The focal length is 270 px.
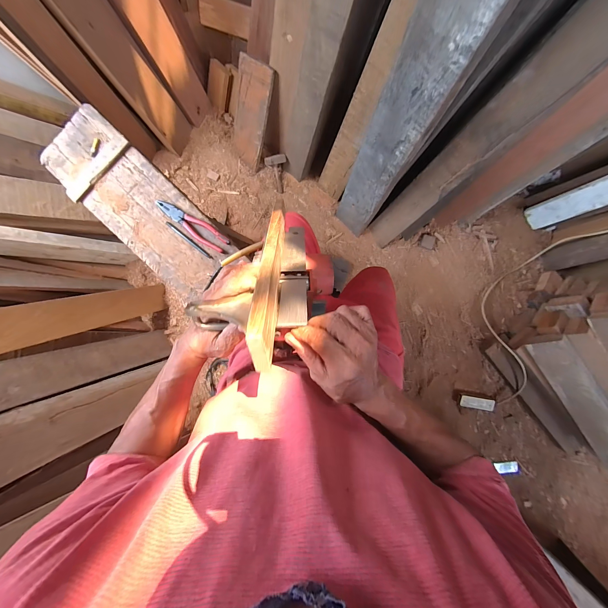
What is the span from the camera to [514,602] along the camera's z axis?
0.179 meters

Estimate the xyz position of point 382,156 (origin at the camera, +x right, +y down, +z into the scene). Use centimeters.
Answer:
(23.6, -44.5, 80.5)

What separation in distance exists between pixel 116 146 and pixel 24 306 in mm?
461

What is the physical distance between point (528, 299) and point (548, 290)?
0.299ft

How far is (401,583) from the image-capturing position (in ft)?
0.577

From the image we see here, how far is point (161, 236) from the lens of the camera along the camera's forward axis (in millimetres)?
651

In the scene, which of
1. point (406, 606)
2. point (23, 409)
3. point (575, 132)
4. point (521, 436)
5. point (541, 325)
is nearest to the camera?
point (406, 606)

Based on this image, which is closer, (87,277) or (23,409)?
(23,409)

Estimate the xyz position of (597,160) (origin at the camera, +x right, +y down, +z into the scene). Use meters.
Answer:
(1.123, -0.551, 1.023)

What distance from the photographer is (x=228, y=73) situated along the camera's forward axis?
3.533ft

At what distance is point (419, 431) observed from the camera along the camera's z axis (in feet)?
1.154

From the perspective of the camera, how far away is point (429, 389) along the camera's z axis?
4.257ft

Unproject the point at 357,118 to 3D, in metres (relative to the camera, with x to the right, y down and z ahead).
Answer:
(0.171, -0.595, 0.854)

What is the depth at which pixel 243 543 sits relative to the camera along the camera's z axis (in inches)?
7.35

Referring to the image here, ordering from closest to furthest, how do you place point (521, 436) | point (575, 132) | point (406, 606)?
point (406, 606), point (575, 132), point (521, 436)

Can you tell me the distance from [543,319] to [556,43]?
897 mm

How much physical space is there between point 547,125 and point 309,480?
116.4 centimetres

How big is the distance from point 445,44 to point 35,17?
3.219 ft

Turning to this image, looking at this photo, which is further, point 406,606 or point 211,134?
point 211,134

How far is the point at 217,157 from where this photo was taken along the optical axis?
47.06 inches

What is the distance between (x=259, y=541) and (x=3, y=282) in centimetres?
99.1

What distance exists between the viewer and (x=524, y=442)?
1.336 m

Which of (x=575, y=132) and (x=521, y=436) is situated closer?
(x=575, y=132)
